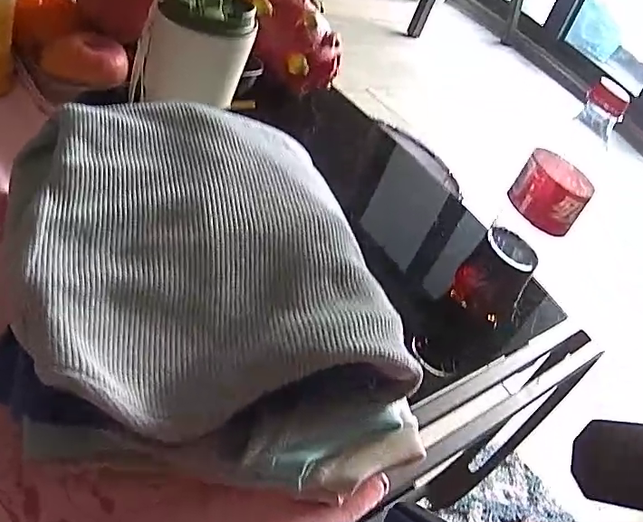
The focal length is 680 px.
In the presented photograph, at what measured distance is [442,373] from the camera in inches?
20.30

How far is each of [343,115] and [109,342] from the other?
0.522m

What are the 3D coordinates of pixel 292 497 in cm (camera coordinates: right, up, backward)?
(-1.4, -13.6, -37.1)

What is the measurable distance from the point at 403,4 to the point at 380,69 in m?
0.767

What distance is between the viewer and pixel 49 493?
1.046ft

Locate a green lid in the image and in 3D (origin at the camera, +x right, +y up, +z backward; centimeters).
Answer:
[202, 4], at (-8.8, 21.1, -51.2)

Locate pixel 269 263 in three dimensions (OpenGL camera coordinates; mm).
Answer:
(-29, -2, -370)

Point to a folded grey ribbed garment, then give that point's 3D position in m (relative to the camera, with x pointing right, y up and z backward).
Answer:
(186,264), at (-0.072, -0.002, -0.353)

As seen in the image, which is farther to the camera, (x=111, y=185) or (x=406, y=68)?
(x=406, y=68)

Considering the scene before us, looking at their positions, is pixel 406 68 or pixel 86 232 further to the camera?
pixel 406 68

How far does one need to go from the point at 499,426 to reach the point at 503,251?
139 millimetres

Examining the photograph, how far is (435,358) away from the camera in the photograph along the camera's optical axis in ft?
1.724

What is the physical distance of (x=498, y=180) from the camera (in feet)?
5.441

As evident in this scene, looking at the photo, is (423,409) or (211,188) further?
(423,409)

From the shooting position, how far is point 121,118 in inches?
16.13

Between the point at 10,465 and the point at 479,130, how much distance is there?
1720 mm

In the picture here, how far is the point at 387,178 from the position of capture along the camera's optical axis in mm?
701

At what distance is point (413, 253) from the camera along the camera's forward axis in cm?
61.8

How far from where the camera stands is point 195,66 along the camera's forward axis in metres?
0.520
